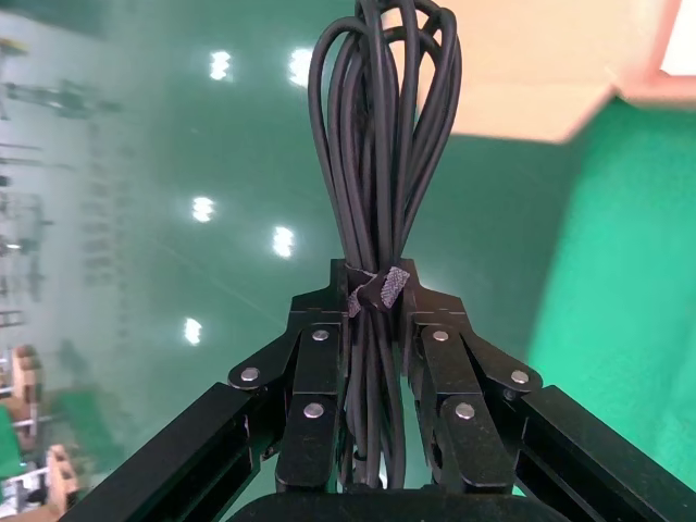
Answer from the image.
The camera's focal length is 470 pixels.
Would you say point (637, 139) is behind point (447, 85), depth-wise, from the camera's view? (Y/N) Y.
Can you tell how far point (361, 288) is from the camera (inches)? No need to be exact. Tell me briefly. From the lens, point (361, 288) is about 6 inches away.
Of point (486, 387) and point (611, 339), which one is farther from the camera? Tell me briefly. Of the two, point (611, 339) and point (486, 387), the farther is point (611, 339).
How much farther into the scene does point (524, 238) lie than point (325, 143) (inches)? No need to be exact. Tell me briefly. The camera's distance to point (524, 238) is greater than its distance to point (325, 143) by 11 inches.
